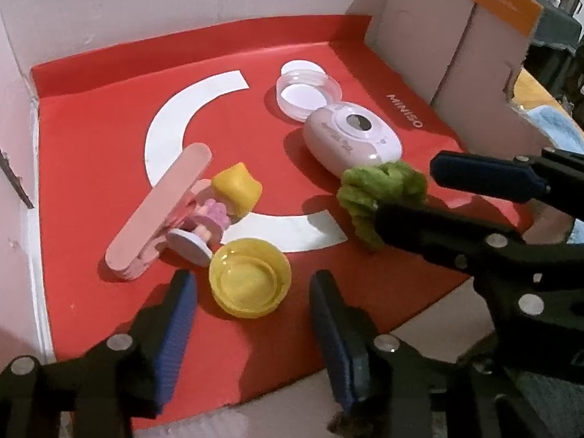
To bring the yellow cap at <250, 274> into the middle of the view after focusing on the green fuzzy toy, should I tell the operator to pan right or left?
left
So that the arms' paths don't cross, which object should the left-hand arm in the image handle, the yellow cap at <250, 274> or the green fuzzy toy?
the yellow cap
